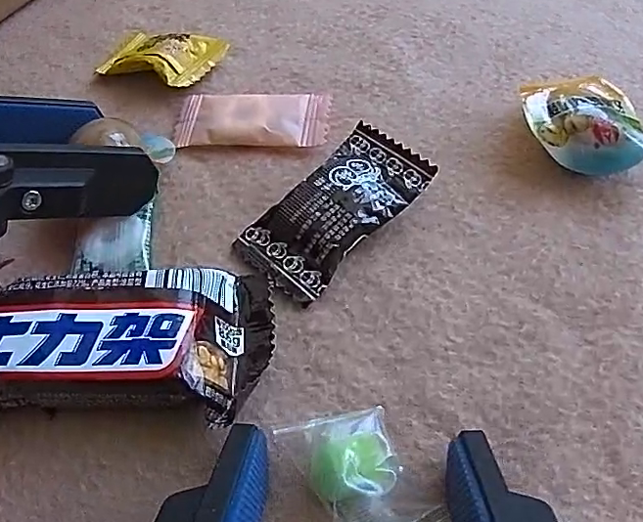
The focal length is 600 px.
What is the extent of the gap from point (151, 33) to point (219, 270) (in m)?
0.119

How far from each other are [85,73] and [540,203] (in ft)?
0.546

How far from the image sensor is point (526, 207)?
0.525 feet

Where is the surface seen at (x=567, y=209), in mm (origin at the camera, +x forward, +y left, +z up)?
(159, -68, 15)

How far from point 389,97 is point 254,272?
7.5 centimetres

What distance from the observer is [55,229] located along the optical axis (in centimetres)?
16.6

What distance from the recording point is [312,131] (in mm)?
176

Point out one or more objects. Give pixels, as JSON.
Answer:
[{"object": "clear wrapper", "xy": [352, 468]}]

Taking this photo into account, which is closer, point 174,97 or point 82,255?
point 82,255

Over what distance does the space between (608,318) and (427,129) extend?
0.078 metres

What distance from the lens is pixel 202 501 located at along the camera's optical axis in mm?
89

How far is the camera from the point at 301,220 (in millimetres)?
152

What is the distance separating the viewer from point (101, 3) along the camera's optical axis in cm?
23.7

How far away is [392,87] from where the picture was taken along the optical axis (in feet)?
0.625

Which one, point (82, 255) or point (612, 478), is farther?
point (82, 255)

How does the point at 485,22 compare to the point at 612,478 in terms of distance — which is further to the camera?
the point at 485,22

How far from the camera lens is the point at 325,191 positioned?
0.155 m

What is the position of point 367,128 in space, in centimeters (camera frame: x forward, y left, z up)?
(16.7, -1.3, 3.7)
